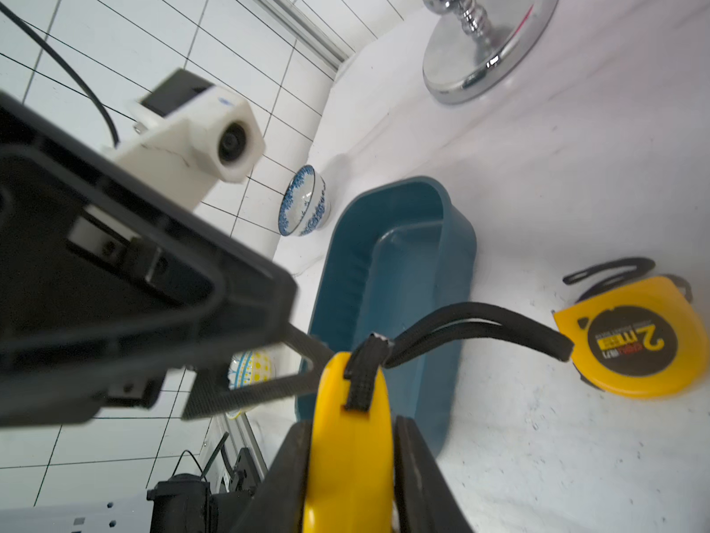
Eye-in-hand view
From this vantage point, how far off is the surface at <506, 157>?
Answer: That's 282 millimetres.
Give the 3D distance separating the surface at <696, 198> and the surface at <451, 471>.
Answer: Estimated: 234 millimetres.
Tell me the distance from the viewpoint to the surface at <451, 471>.
Answer: 239 millimetres, roughly.
farther from camera: the surface at <696, 198> or the surface at <205, 35>?
Answer: The surface at <205, 35> is farther.
